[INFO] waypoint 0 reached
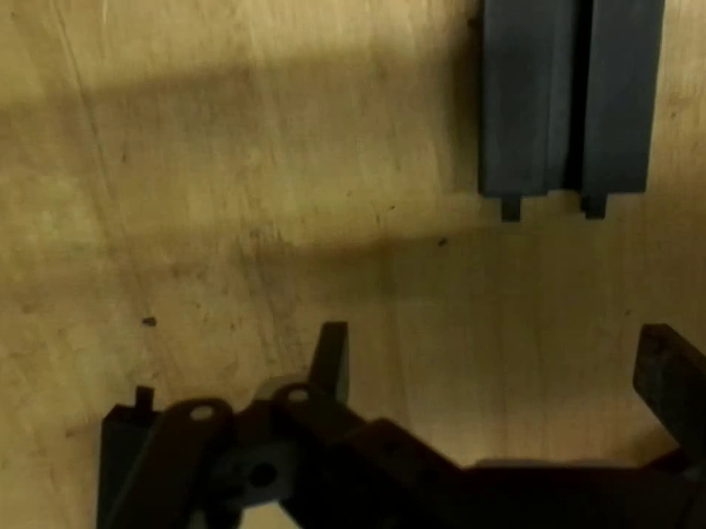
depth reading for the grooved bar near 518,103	210 millimeters
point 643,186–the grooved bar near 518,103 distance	62 millimeters
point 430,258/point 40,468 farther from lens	point 40,468
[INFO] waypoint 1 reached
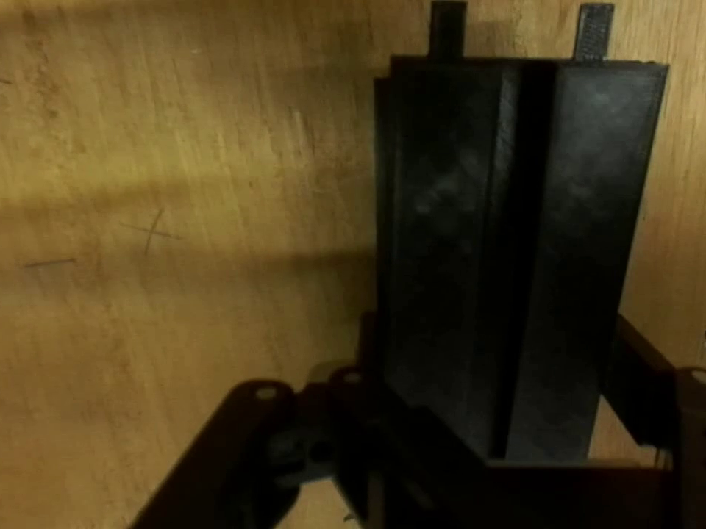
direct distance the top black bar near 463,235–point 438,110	32 millimeters
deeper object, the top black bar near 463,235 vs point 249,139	point 249,139
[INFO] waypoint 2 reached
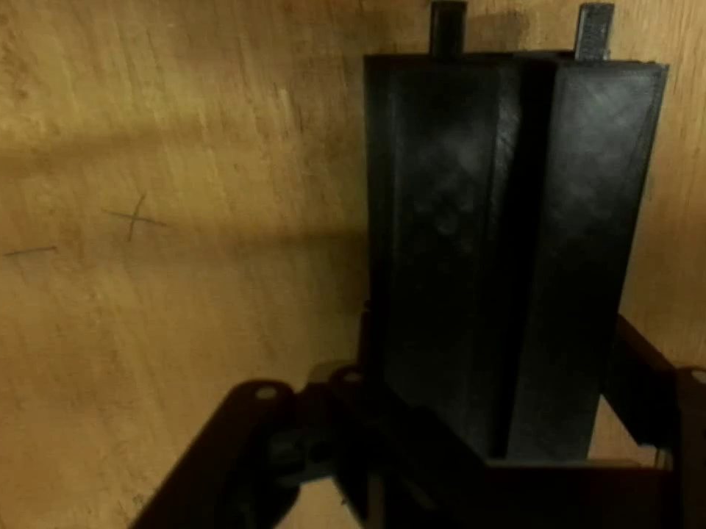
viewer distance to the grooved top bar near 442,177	131 millimeters
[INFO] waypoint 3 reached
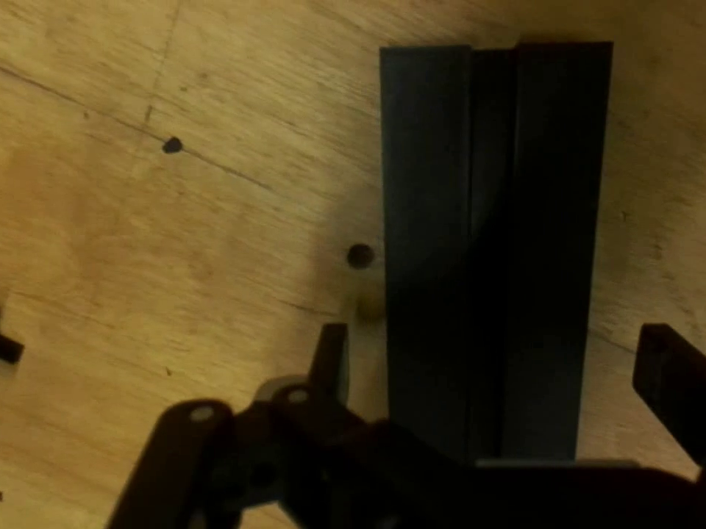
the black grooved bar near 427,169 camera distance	157 millimeters
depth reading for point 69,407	213 millimeters
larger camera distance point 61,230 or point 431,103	point 61,230
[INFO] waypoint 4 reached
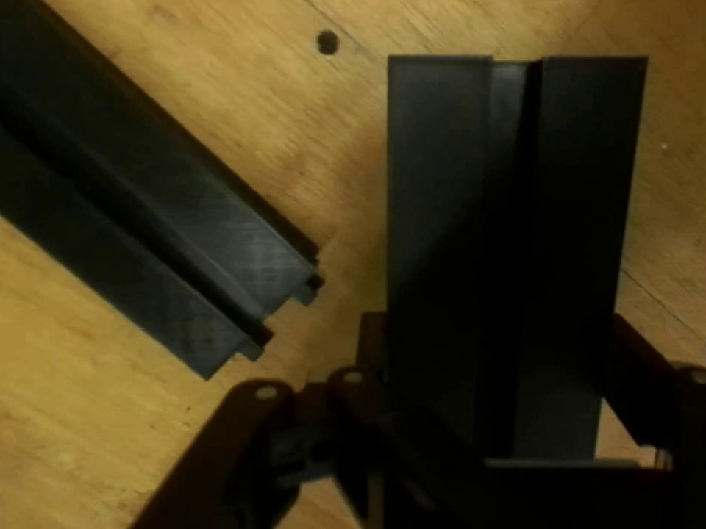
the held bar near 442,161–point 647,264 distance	164 millimeters
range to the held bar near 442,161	138 millimeters
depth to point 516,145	146 millimeters
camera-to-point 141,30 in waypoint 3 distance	170 millimeters
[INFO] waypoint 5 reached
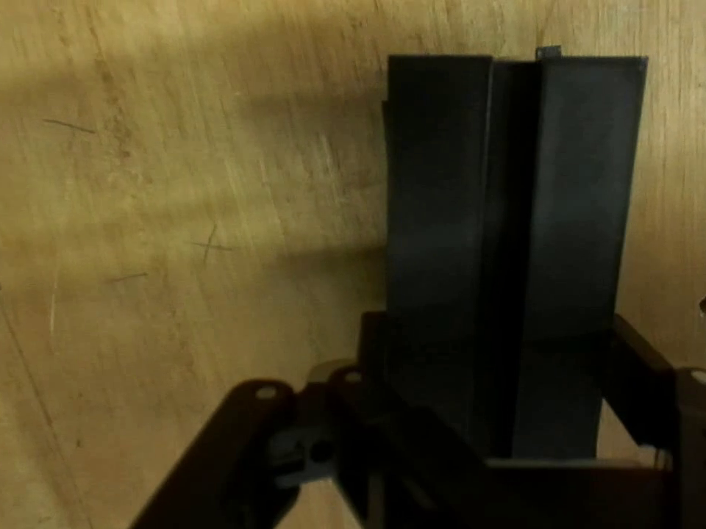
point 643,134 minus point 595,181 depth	70 millimeters
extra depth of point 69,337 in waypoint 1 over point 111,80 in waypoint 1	29 millimeters
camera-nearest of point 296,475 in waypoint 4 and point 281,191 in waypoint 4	point 296,475 in waypoint 4
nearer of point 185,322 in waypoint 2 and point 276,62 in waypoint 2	point 276,62 in waypoint 2
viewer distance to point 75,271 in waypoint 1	197 millimeters
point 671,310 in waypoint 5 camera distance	223 millimeters
